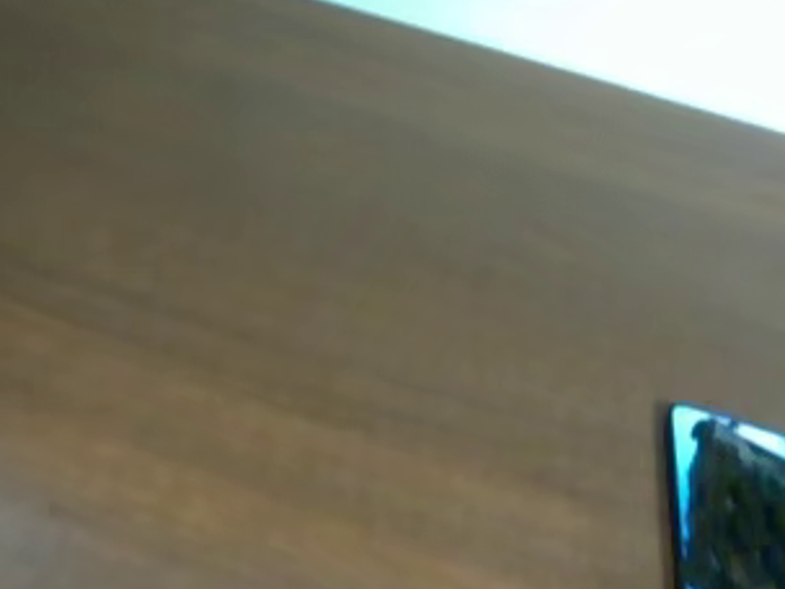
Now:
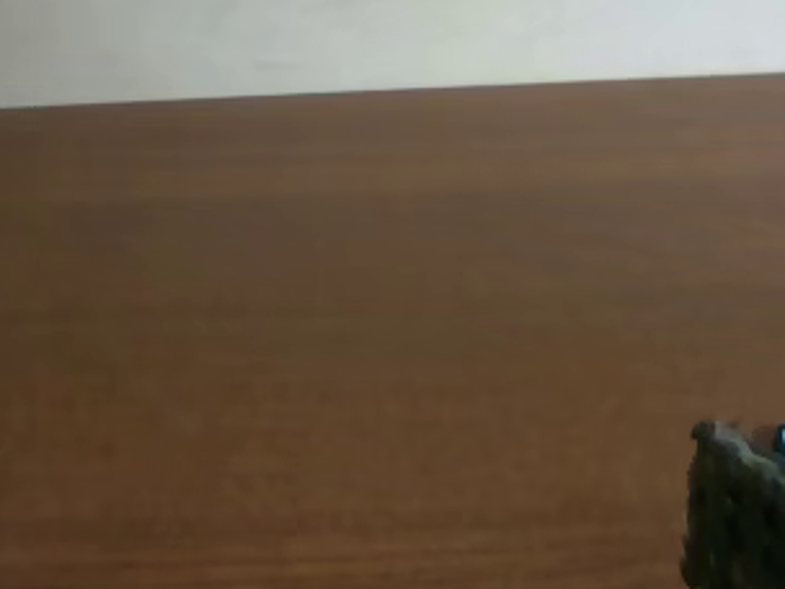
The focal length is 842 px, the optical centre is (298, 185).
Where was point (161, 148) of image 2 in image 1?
[295, 39]
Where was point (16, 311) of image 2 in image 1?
[174, 147]
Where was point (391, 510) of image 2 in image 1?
[408, 370]
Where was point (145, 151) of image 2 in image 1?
[283, 38]
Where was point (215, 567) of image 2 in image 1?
[292, 369]
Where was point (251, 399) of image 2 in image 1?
[332, 268]
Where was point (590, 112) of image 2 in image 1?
[639, 121]
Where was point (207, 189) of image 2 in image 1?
[326, 90]
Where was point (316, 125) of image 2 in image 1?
[421, 59]
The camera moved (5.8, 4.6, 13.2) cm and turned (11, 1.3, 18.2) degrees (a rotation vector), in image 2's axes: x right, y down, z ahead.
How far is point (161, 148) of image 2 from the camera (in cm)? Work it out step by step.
Same point in image 1: (295, 39)
Lens distortion: small
Without the rotation = (295, 39) rotated by (-11, -1.3, -18.2) degrees = (257, 210)
Shift in x = 257 - 161 = 96 px
Pixels from centre = 257 - 298 = -41 px
Depth = (focal length * move right - pixels from centre * move ahead) / shift = (842 * 5.8 - (-41) * 13.2) / 96 = (4883.6 - (-541.2)) / 96 = 5424.8 / 96 = 56.5 cm
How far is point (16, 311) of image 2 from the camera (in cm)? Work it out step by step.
Same point in image 1: (174, 147)
Lens distortion: small
Without the rotation = (174, 147) rotated by (-11, -1.3, -18.2) degrees = (173, 352)
Shift in x = 173 - 16 = 157 px
Pixels from centre = 173 - 298 = -125 px
Depth = (focal length * move right - pixels from centre * move ahead) / shift = (842 * 5.8 - (-125) * 13.2) / 157 = (4883.6 - (-1650)) / 157 = 6533.6 / 157 = 41.6 cm
